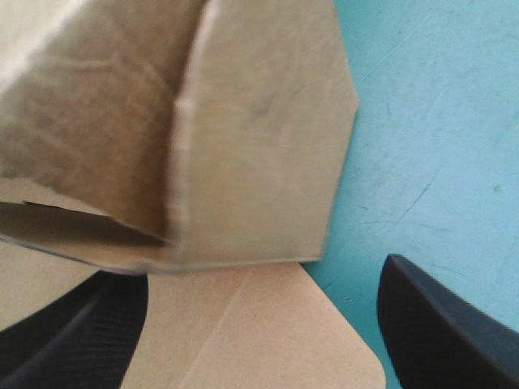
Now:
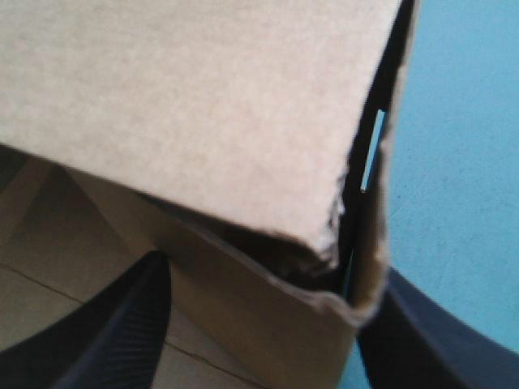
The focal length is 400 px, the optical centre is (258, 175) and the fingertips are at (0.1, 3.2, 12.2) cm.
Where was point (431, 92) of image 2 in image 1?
out of view
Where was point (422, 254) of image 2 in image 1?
[414, 88]
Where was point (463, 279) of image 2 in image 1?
[452, 110]
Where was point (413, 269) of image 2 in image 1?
[403, 103]
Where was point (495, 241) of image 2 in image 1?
[493, 73]
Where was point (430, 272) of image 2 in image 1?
[419, 105]
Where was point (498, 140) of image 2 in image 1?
out of view
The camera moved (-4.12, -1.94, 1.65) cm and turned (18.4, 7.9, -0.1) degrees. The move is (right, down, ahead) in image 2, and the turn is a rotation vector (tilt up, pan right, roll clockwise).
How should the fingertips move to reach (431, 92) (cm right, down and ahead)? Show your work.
In image 1: out of view, so can't triangulate
Depth ≈ 31.7 cm
Right of the camera = (x - centre x) · depth / focal length = (431 - 258) · 31.7 / 400 = 13.7 cm
Down from the camera = (y - centre y) · depth / focal length = (92 - 175) · 31.7 / 400 = -6.6 cm
Offset = (right, down, depth) - fingertips = (13.7, -6.6, 31.7) - (0.1, 3.2, 12.2) = (13.6, -9.8, 19.5) cm
Between the fingers? no
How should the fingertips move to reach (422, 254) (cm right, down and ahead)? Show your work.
In image 1: (414, 88)
Lens distortion: small
With the camera's turn undone = (414, 88) rotated by (-18.4, -7.9, 0.1) degrees = (351, 219)
Parallax in x = 351 - 422 = -71 px
Pixels from centre = 351 - 258 = 93 px
Depth = (focal length · move right - pixels from centre · move ahead) / parallax = (400 · (-4.12) - 93 · 1.65) / (-71) = (-1648 - 153.45) / (-71) = -1801.45 / (-71) = 25.4 cm
Right of the camera = (x - centre x) · depth / focal length = (422 - 258) · 25.4 / 400 = 10.4 cm
Down from the camera = (y - centre y) · depth / focal length = (254 - 175) · 25.4 / 400 = 5.0 cm
Offset = (right, down, depth) - fingertips = (10.4, 5.0, 25.4) - (0.1, 3.2, 12.2) = (10.3, 1.8, 13.2) cm
Between the fingers? no
